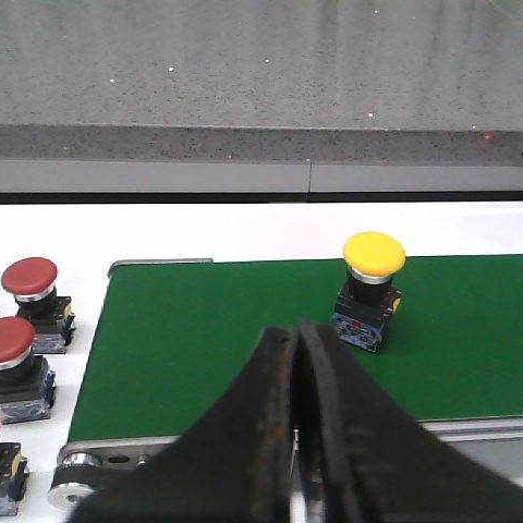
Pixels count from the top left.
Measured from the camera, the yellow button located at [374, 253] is 31.0 centimeters away.
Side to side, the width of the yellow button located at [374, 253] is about 3.6 centimeters.
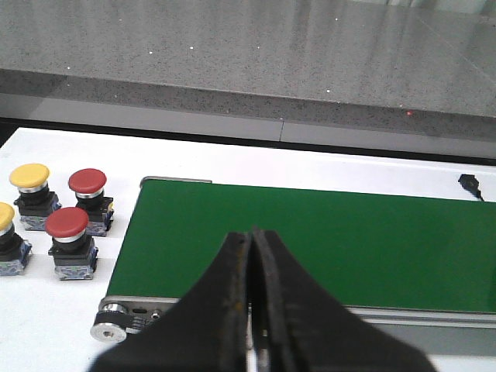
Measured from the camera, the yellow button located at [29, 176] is 40.5 centimeters away.
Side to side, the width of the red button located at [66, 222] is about 3.7 centimeters.
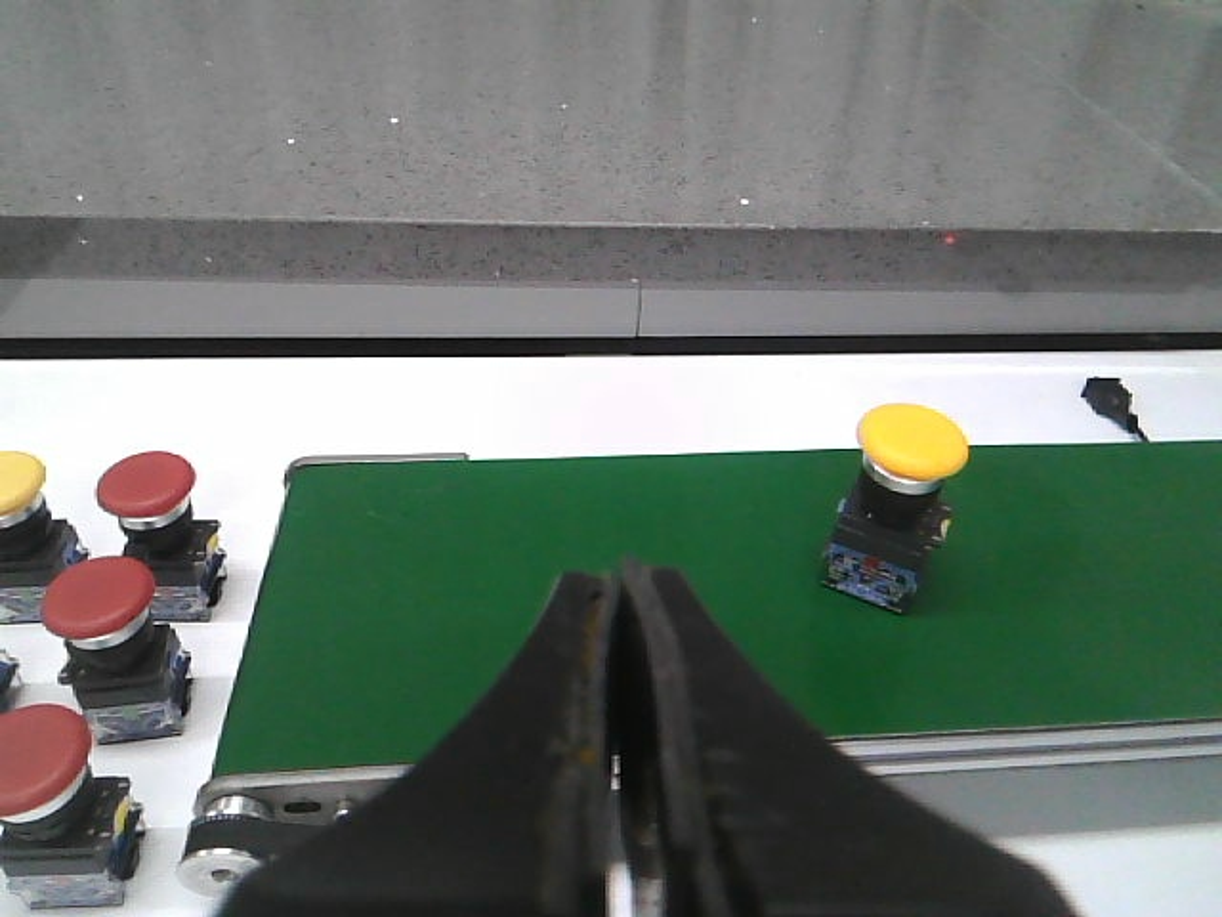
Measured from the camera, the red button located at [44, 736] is 29.9 centimeters away.
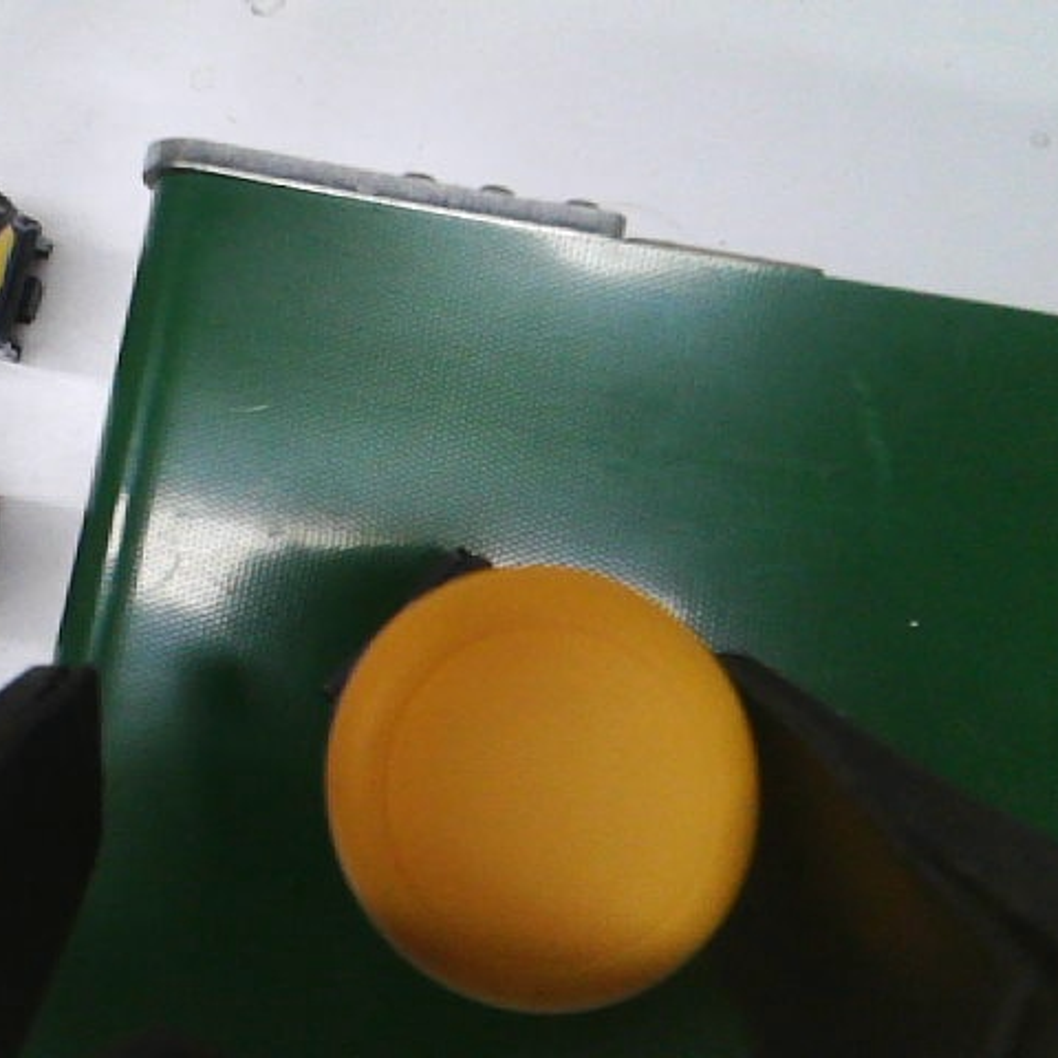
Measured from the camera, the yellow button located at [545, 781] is 10.2 centimeters away.
